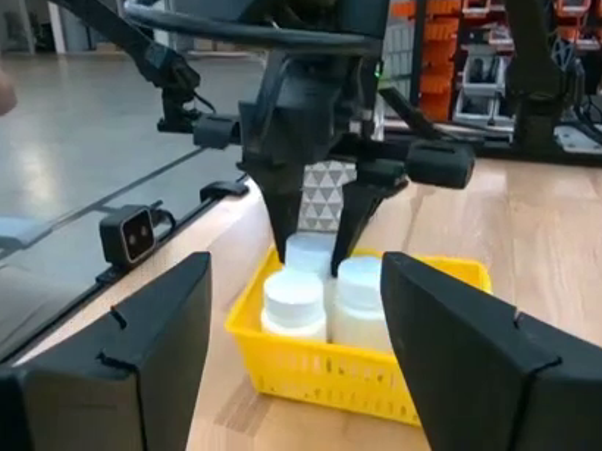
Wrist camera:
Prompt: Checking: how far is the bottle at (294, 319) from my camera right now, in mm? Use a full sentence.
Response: In camera coordinates, the bottle at (294, 319) has a depth of 279mm.

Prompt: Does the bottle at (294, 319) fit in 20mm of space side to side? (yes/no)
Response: no

